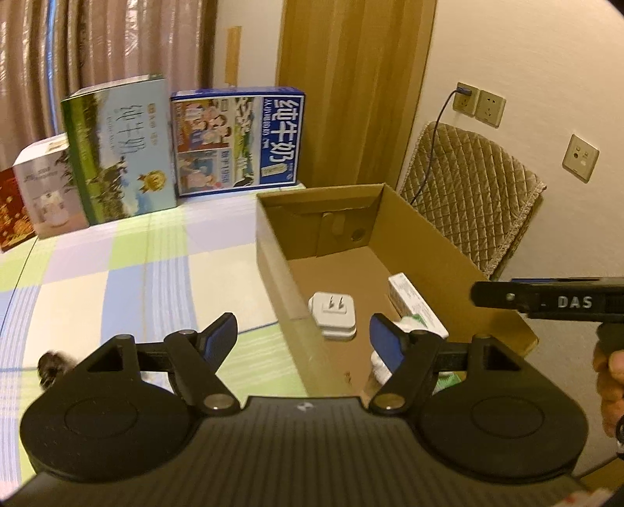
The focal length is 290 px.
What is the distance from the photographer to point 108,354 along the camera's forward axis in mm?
73

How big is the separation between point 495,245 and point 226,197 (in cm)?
67.2

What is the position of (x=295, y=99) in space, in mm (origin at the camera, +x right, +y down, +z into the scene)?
(-19, -309, 556)

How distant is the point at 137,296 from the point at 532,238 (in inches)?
35.01

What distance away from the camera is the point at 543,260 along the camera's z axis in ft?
1.888

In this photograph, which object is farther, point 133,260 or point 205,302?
point 133,260

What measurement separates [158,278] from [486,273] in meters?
0.751

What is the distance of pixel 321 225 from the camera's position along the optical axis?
17.79 inches

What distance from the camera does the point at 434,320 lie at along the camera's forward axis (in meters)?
0.336

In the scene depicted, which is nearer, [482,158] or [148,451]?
[148,451]

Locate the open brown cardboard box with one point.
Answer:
[273, 269]

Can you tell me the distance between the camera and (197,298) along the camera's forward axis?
397 mm

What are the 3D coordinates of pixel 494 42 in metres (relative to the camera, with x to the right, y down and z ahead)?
(0.517, -0.558, 0.514)

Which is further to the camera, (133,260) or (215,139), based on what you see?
(215,139)

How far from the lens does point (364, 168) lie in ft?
2.981

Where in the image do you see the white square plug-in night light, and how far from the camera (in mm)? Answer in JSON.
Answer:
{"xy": [332, 315], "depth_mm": 362}

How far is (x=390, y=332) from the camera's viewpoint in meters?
0.112

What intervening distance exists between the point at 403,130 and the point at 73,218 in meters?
0.965

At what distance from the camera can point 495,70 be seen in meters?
0.554
